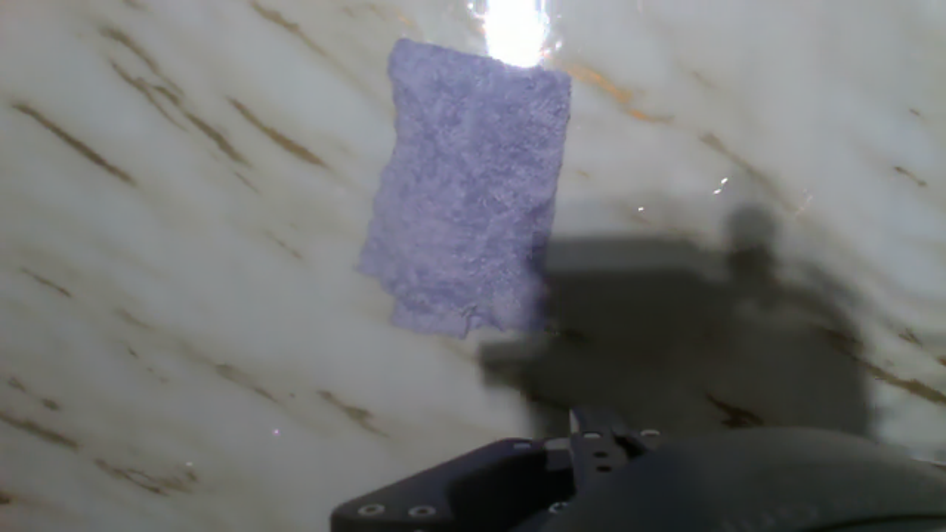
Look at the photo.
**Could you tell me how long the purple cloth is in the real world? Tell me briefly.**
Somewhere around 6.8 in.

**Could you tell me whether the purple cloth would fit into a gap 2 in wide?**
No.

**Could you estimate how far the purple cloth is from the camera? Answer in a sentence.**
It's about 15.5 in away.

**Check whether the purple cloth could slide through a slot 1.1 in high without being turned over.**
No.

